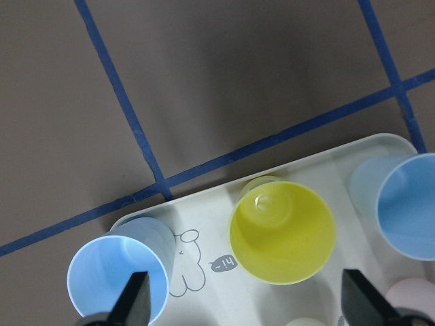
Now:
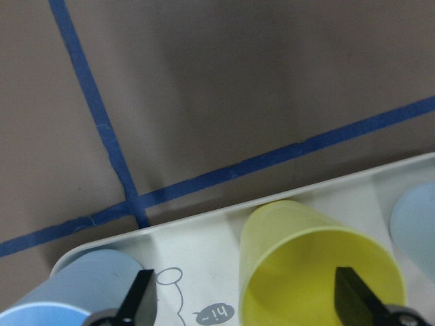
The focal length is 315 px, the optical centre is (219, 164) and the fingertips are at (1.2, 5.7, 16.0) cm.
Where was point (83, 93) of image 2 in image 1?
[122, 111]
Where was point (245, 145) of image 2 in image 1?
[237, 138]
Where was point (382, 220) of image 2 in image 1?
[343, 188]
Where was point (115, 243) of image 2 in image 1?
[150, 212]
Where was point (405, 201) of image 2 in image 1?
[357, 172]
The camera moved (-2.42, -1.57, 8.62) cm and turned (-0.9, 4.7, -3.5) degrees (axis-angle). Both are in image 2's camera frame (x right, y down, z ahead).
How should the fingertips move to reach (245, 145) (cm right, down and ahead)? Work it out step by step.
In image 1: (237, 138)
Lens distortion: small
Corrected for the turn = (237, 138) rotated by (0.9, -4.7, 3.5) degrees = (213, 133)
Disparity in x = 213 − 245 = -32 px
Pixels from centre = 213 − 219 = -6 px
Depth = (focal length × move right − pixels from centre × move ahead) ÷ disparity = (315 × (-2.42) − (-6) × 8.62) ÷ (-32) = (-762.3 − (-51.72)) ÷ (-32) = -710.58 ÷ (-32) = 22.2 cm
Right of the camera = (x − centre x) × depth ÷ focal length = (245 − 219) × 22.2 ÷ 315 = 1.8 cm
Down from the camera = (y − centre y) × depth ÷ focal length = (145 − 164) × 22.2 ÷ 315 = -1.3 cm
Offset = (right, down, depth) − fingertips = (1.8, -1.3, 22.2) − (1.2, 5.7, 16.0) = (0.6, -7.0, 6.2) cm
Between the fingers? no
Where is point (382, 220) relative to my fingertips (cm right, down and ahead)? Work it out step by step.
In image 1: (343, 188)
Lens distortion: small
Corrected for the turn = (343, 188) rotated by (0.9, -4.7, 3.5) degrees = (312, 189)
Disparity in x = 312 − 382 = -70 px
Pixels from centre = 312 − 219 = 93 px
Depth = (focal length × move right − pixels from centre × move ahead) ÷ disparity = (315 × (-2.42) − 93 × 8.62) ÷ (-70) = (-762.3 − 801.66) ÷ (-70) = -1563.96 ÷ (-70) = 22.3 cm
Right of the camera = (x − centre x) × depth ÷ focal length = (382 − 219) × 22.3 ÷ 315 = 11.5 cm
Down from the camera = (y − centre y) × depth ÷ focal length = (220 − 164) × 22.3 ÷ 315 = 4.0 cm
Offset = (right, down, depth) − fingertips = (11.5, 4.0, 22.3) − (1.2, 5.7, 16.0) = (10.3, -1.7, 6.3) cm
Between the fingers? no
